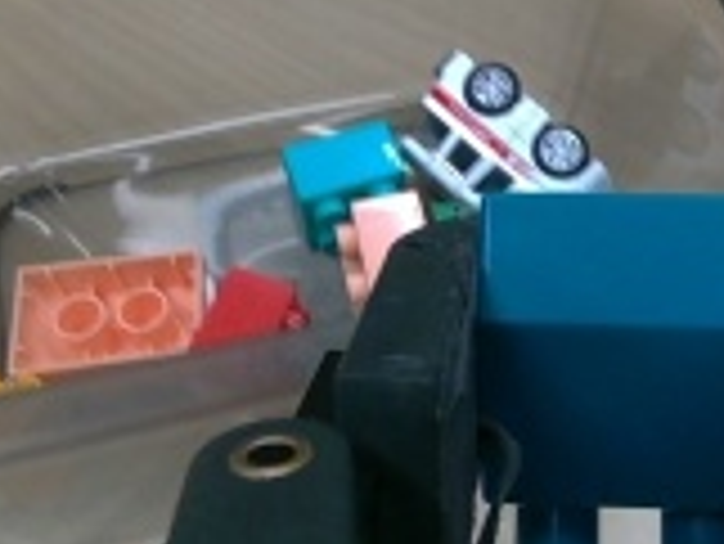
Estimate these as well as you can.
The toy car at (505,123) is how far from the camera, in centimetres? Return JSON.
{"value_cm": 28.0}
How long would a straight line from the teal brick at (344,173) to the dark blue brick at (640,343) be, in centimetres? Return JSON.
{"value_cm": 20.2}
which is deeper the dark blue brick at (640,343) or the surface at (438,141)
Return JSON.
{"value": "surface at (438,141)"}
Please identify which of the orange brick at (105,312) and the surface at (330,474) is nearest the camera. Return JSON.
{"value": "surface at (330,474)"}
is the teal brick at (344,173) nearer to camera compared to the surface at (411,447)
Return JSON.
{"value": false}
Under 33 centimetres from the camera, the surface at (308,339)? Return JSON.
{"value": true}
